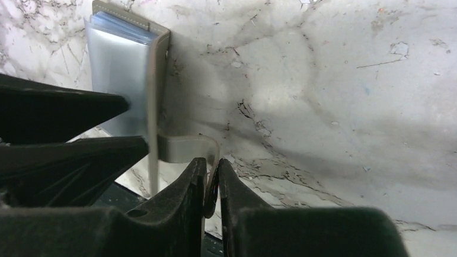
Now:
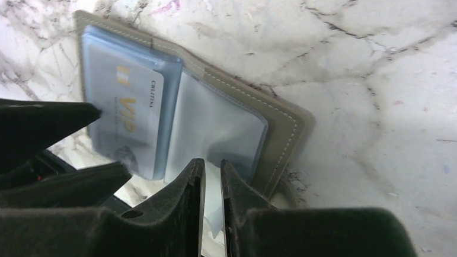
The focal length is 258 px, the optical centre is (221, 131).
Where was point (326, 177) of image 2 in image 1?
[284, 120]
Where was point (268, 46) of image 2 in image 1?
[228, 15]
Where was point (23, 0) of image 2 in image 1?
[37, 11]
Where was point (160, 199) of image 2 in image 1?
on the gripper
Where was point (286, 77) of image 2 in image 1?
[244, 37]
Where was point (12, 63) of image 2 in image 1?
[27, 70]
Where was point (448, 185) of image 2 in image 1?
[372, 105]
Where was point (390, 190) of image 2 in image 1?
[332, 120]
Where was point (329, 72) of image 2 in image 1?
[274, 27]
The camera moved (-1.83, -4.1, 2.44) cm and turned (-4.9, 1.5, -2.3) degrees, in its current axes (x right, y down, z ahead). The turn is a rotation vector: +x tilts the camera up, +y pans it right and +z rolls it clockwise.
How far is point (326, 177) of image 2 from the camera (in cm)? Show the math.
Match in image 1: (284, 120)
Lens distortion: small
Corrected for the turn = (284, 120) rotated by (4.9, -1.5, 2.3) degrees = (278, 100)
Shift in y = 100 - 177 = -77 px
Pixels from centre = 100 - 131 = -31 px
Depth = (focal length * move down - pixels from centre * move ahead) / shift = (258 * (-4.1) - (-31) * 2.44) / (-77) = (-1057.8 - (-75.64)) / (-77) = -982.16 / (-77) = 12.8 cm
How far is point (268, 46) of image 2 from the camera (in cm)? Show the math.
Match in image 1: (228, 15)
Lens distortion: small
Corrected for the turn = (228, 15) rotated by (4.9, -1.5, 2.3) degrees = (227, -12)
Shift in y = -12 - 46 = -58 px
Pixels from centre = -12 - 131 = -143 px
Depth = (focal length * move down - pixels from centre * move ahead) / shift = (258 * (-4.1) - (-143) * 2.44) / (-58) = (-1057.8 - (-348.92)) / (-58) = -708.88 / (-58) = 12.2 cm
